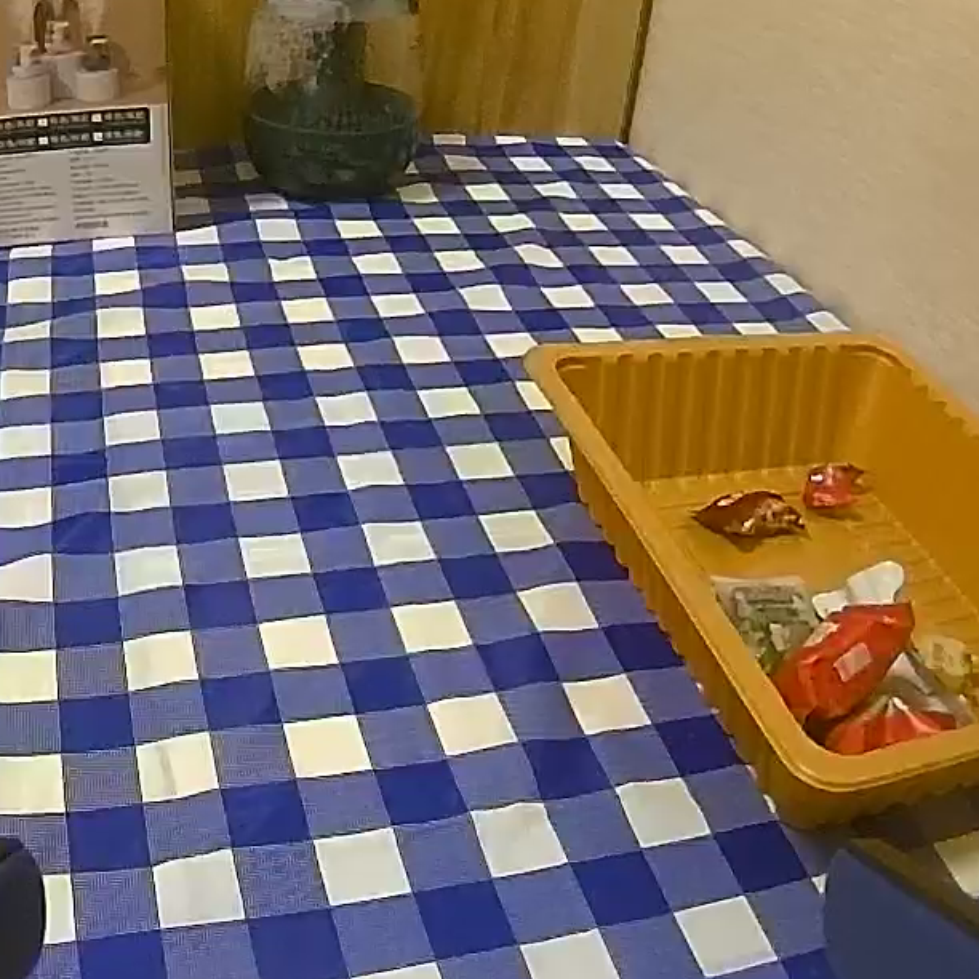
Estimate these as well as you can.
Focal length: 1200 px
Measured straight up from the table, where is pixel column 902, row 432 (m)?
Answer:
Its height is 0.038 metres.
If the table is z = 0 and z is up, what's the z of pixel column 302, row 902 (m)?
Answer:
It's 0.000 metres up.
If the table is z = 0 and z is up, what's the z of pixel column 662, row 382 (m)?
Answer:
Its height is 0.050 metres.
